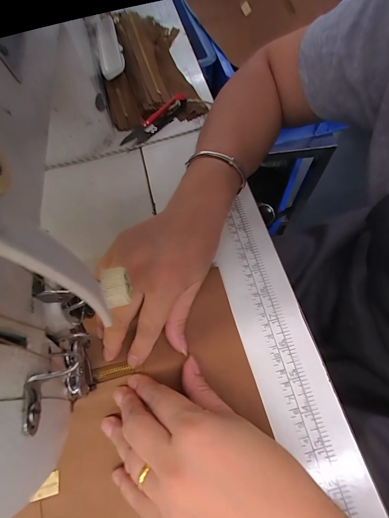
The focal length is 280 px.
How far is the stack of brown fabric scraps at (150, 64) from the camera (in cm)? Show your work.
Edge pixels: (131, 12), (130, 130)
True size ≈ 17.3 cm
Size in pixels = √((131 - 130)² + (130 - 12)²) = 118 px
Distance = focal length × true size / size in pixels = 280 × 17.3 / 118 = 41.1 cm
